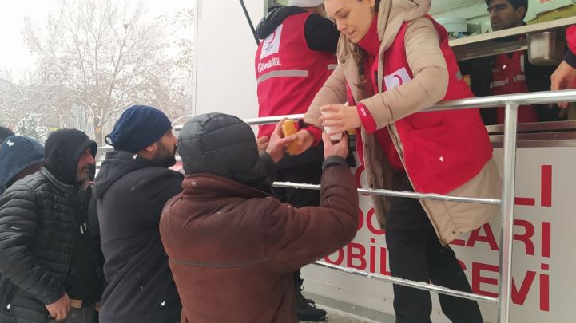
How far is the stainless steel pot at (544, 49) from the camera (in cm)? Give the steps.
Edges: (527, 47), (566, 47)
Real size: about 21.2 cm
Size in pixels = 566 - 527 = 39 px
Focal length: about 470 px
Distance = focal length * real size / size in pixels = 470 * 21.2 / 39 = 255.5 cm
